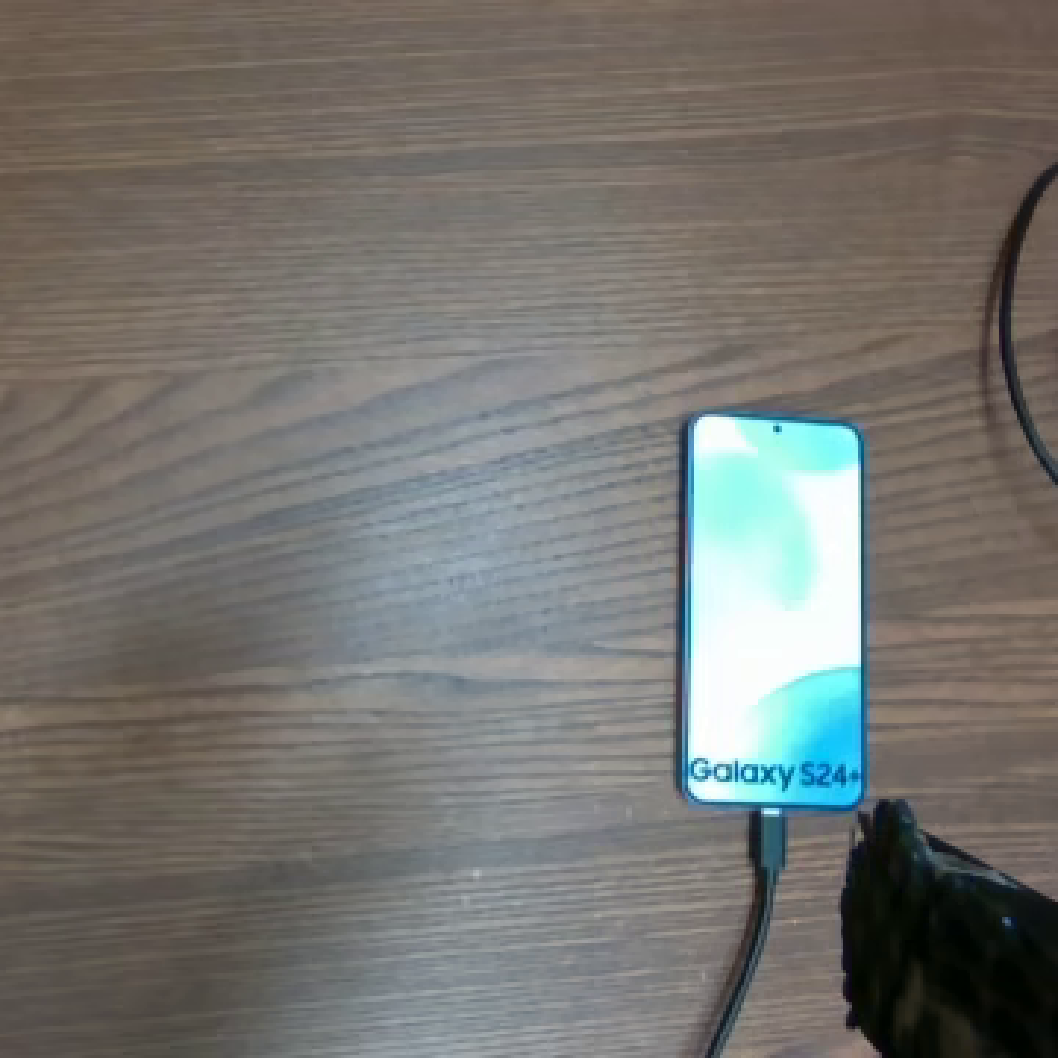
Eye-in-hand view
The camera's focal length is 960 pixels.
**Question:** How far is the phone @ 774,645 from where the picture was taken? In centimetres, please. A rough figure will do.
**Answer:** 38 centimetres

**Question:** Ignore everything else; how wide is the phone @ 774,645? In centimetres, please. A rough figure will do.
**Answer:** 8 centimetres

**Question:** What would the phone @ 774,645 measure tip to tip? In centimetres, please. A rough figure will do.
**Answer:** 16 centimetres

